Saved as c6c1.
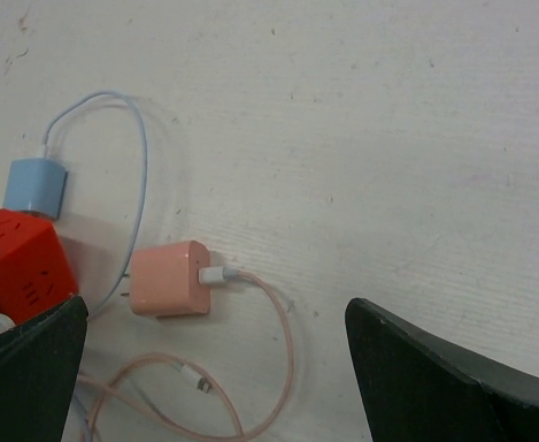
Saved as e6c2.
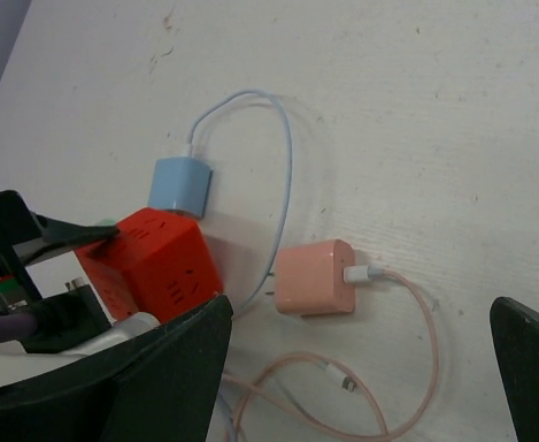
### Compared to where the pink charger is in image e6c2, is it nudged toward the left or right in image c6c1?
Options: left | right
left

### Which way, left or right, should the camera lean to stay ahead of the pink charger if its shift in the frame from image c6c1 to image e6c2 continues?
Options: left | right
right

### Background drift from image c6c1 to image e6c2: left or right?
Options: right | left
right

